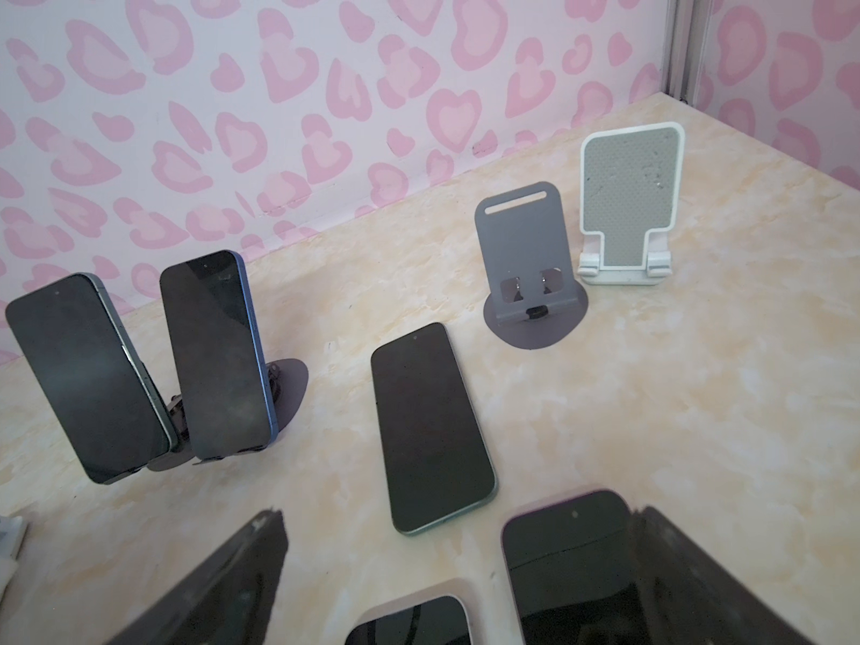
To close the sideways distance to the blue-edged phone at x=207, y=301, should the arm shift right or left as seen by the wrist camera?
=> Left.
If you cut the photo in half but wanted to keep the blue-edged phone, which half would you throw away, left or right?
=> Right.
